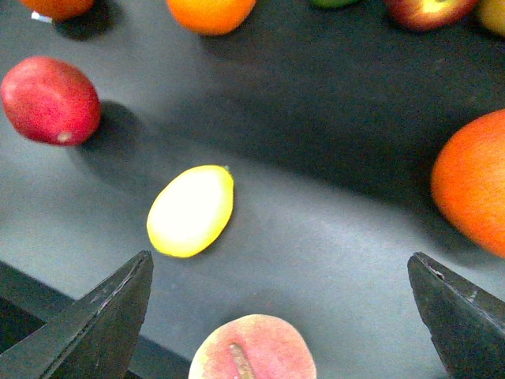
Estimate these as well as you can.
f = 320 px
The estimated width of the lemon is 5.6 centimeters.
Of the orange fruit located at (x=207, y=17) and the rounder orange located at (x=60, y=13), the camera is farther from the rounder orange.
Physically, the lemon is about 8.1 centimeters in length.
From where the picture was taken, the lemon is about 23.6 centimeters away.
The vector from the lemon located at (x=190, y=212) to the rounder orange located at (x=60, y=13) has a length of 28.8 centimeters.
